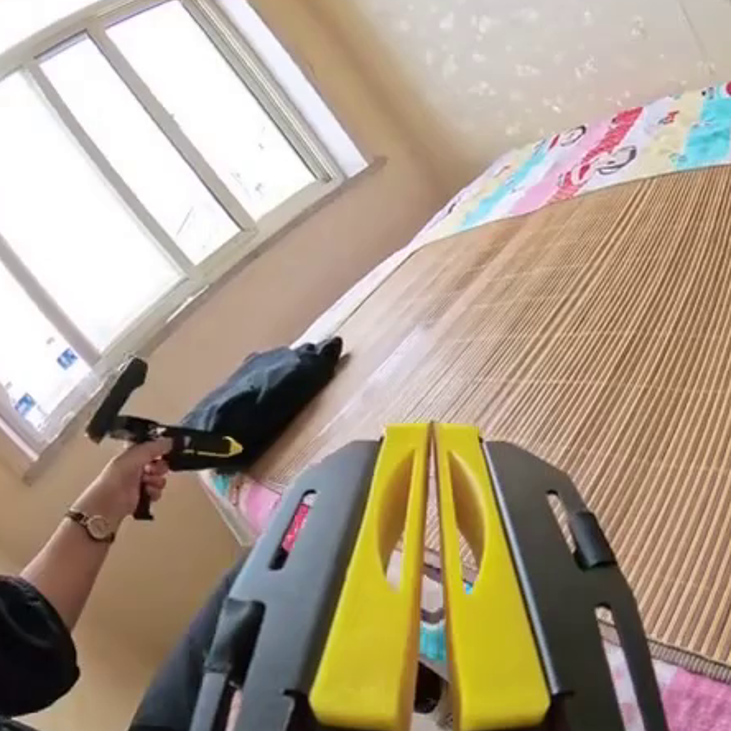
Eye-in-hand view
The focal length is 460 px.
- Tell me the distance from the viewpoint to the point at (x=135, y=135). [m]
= 1.68
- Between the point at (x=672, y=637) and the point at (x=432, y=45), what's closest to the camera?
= point at (x=672, y=637)
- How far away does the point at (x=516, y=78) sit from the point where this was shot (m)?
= 1.51
